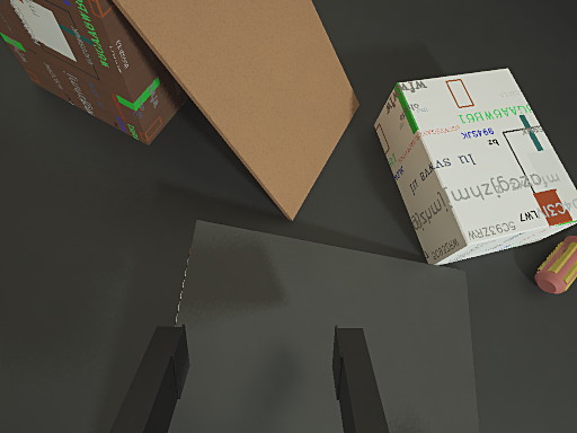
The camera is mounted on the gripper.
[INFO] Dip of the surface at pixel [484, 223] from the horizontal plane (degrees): 0
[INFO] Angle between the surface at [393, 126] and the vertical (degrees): 0
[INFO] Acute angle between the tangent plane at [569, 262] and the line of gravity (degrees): 82
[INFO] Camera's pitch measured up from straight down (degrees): 23
